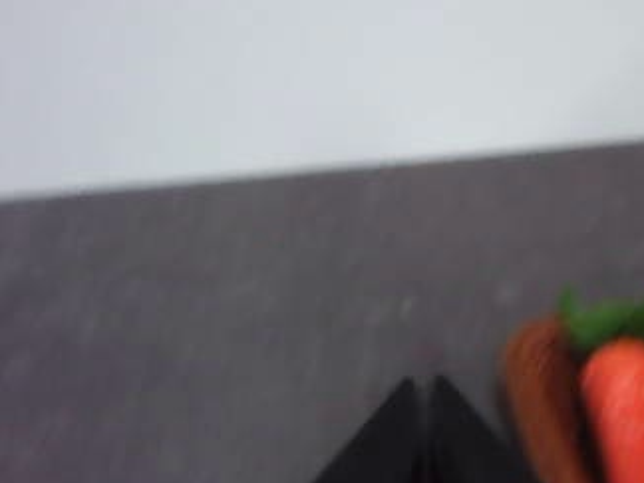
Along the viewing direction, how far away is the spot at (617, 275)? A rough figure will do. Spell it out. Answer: sixty-one centimetres
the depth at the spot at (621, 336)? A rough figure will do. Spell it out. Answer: forty-five centimetres
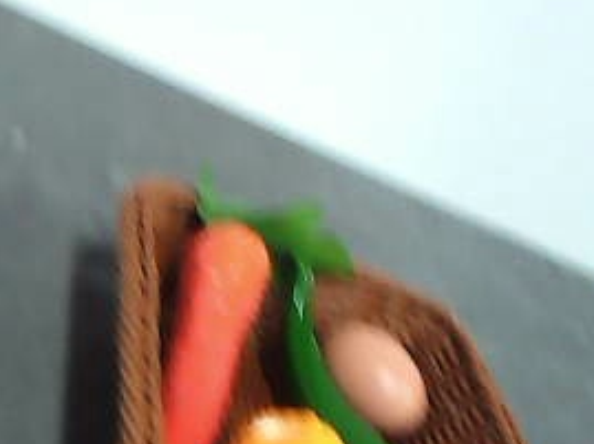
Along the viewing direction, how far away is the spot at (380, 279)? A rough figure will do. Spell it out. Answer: fifty-two centimetres
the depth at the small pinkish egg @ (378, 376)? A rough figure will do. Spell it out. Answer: forty-seven centimetres
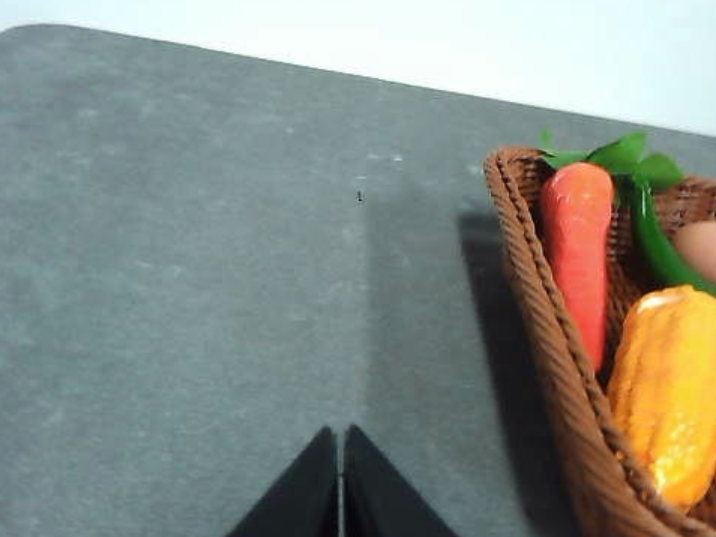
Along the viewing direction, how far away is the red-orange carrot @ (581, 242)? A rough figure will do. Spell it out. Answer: thirty-six centimetres
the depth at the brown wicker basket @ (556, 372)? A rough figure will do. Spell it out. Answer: twenty-five centimetres
